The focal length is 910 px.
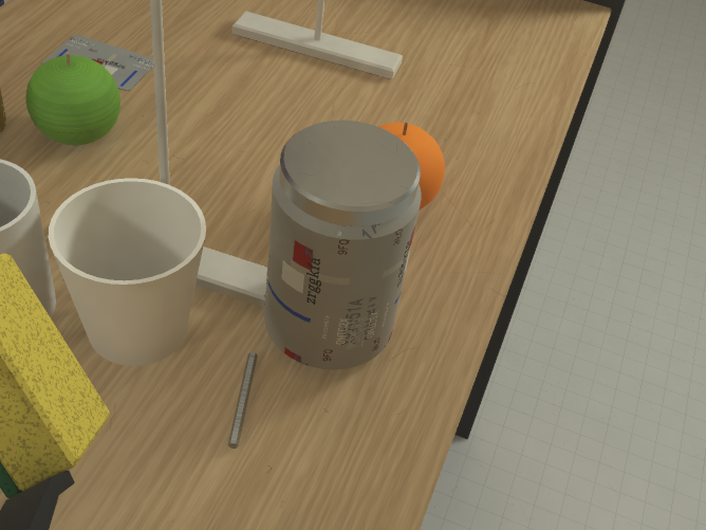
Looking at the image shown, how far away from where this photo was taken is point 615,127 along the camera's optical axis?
89.54 inches

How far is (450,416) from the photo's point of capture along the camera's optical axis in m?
0.583

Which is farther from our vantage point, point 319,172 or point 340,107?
point 340,107

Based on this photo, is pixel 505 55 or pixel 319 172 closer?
pixel 319 172

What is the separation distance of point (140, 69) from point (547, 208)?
0.593 metres

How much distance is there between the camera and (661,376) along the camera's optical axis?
1719mm

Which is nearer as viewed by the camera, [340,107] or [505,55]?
[340,107]

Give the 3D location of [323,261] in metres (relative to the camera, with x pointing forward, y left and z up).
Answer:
(0.522, 0.017, 0.002)

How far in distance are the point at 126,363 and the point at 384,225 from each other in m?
0.195

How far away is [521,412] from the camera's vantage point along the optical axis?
5.326 ft

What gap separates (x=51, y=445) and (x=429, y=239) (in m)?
0.382

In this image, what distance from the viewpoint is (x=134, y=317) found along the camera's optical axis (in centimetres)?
53.8

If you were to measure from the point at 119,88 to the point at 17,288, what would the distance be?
1.361 ft

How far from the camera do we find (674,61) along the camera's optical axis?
252.7 cm

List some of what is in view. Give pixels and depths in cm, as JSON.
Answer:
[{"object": "jar", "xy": [339, 242], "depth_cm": 51.0}, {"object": "card", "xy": [111, 57], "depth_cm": 81.6}, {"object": "sponge", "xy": [13, 377], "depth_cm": 37.0}]

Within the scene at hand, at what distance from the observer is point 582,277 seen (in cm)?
188.3

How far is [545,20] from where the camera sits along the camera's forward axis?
951 mm

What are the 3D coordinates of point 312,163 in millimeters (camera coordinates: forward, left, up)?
(519, 23, 58)
